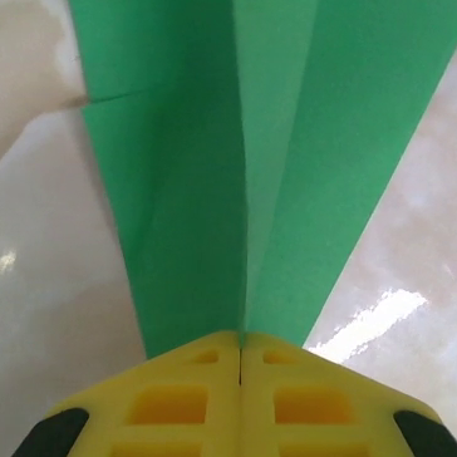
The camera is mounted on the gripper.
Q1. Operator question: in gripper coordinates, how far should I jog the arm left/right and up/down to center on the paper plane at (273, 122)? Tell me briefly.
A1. Go 0.007 m to the right and 0.035 m up.

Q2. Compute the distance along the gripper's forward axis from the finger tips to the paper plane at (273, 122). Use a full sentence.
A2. Along the gripper's pointing direction, the paper plane at (273, 122) lies ahead of the fingertips by 0.035 m.

